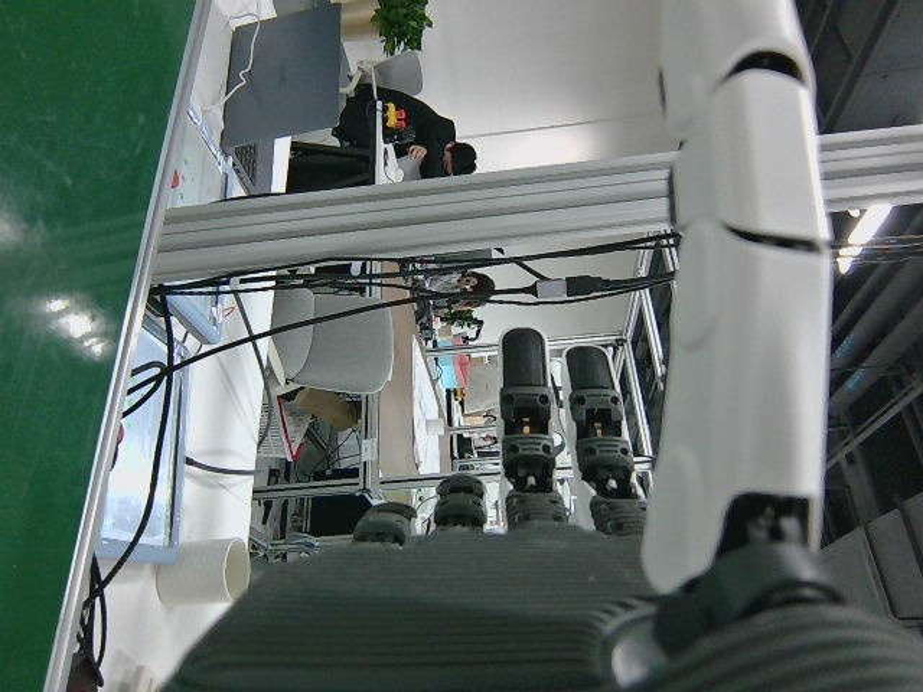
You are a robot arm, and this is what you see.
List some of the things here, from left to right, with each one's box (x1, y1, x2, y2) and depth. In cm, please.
1. white cardboard tube: [156, 538, 249, 604], 85.2 cm
2. laptop: [221, 4, 342, 195], 122.5 cm
3. gray chair: [271, 288, 394, 394], 191.2 cm

